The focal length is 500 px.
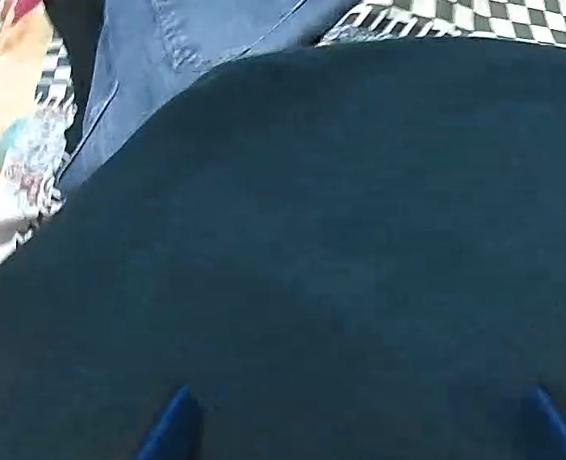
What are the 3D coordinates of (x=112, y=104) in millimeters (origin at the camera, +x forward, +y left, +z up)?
(321, 119, 86)

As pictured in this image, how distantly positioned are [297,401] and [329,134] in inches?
3.96

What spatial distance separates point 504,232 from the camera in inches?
5.44

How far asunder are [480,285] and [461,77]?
94mm

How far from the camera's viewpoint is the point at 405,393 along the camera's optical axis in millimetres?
118

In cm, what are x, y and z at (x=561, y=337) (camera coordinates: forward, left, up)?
(11.3, -7.3, -2.8)

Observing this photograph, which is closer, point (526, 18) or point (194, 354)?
point (194, 354)

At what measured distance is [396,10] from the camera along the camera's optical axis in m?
0.252

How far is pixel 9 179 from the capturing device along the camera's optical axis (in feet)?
1.028

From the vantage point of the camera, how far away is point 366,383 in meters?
0.122

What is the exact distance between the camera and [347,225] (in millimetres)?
156

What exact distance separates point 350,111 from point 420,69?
0.036m

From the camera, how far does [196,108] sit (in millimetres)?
218

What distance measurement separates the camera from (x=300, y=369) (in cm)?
13.0

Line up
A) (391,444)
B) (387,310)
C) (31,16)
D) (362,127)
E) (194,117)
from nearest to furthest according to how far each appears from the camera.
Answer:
(391,444)
(387,310)
(362,127)
(194,117)
(31,16)

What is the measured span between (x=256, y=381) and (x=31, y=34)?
453mm

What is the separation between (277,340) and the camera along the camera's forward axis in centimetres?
13.7

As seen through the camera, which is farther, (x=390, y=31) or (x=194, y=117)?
(x=390, y=31)

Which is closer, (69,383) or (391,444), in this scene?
(391,444)

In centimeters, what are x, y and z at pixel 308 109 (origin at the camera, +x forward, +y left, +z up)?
(19.3, -0.9, 4.8)

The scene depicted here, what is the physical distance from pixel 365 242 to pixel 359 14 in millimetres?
156

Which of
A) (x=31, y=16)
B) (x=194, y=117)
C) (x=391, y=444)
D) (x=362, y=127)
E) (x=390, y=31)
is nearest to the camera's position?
(x=391, y=444)

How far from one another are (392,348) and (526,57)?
138 millimetres
